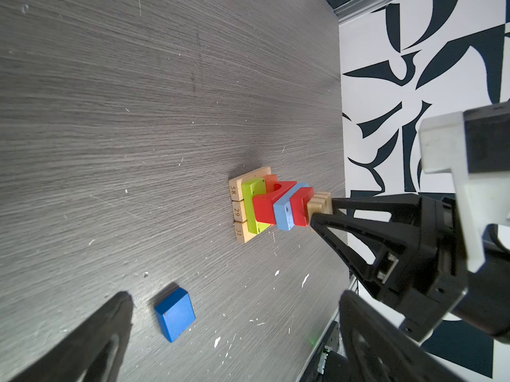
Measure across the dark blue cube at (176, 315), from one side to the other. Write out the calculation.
Physical size: about 3.4 cm
Opposite edges: (164, 300), (187, 328)
Size in the image = sqrt((187 - 164)^2 + (328 - 300)^2) = 36 px
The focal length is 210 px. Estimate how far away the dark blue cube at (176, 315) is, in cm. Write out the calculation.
Distance = focal length * physical size / size in the image = 210 * 3.4 / 36 = 19.8 cm
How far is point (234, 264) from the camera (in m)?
0.271
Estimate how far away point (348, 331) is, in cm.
8.7
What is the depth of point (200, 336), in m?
0.232
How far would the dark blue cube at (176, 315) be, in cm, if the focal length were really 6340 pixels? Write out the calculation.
Distance = focal length * physical size / size in the image = 6340 * 3.4 / 36 = 598.8 cm
